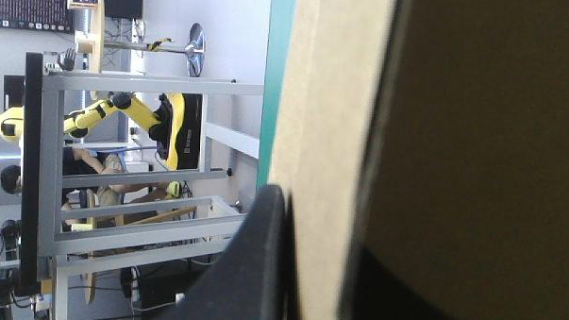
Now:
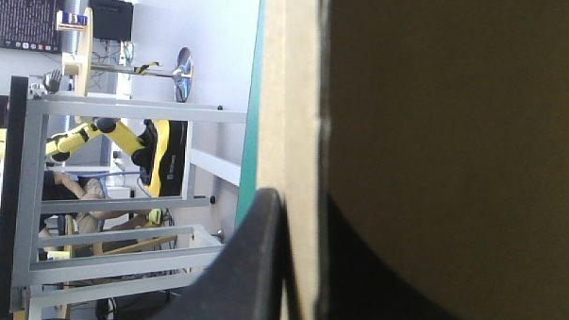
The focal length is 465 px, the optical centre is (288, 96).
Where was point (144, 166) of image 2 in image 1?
[161, 141]
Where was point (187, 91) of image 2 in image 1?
[200, 66]
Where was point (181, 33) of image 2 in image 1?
[192, 9]
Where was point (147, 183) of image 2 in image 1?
[165, 157]
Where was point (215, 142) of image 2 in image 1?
[230, 114]
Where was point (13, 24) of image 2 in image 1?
[25, 5]
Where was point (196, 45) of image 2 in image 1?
[208, 21]
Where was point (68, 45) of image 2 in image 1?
[80, 24]
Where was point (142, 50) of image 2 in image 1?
[153, 27]
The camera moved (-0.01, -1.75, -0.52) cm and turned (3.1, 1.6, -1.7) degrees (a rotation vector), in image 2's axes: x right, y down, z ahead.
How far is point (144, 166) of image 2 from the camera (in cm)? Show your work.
In image 1: (161, 141)
Lens distortion: small
With the camera's turn undone = (161, 141) rotated by (-3.1, -1.6, 1.7) degrees = (144, 163)
Parallax in y = 163 − 166 = -3 px, too small to triangulate
Depth ≈ 262.5 cm
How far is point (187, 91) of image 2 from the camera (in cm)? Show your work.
In image 1: (200, 66)
Lens distortion: small
With the camera's turn undone = (200, 66) rotated by (-3.1, -1.6, 1.7) degrees = (187, 88)
Parallax in y = 88 − 91 = -3 px, too small to triangulate
Depth ≈ 294.5 cm
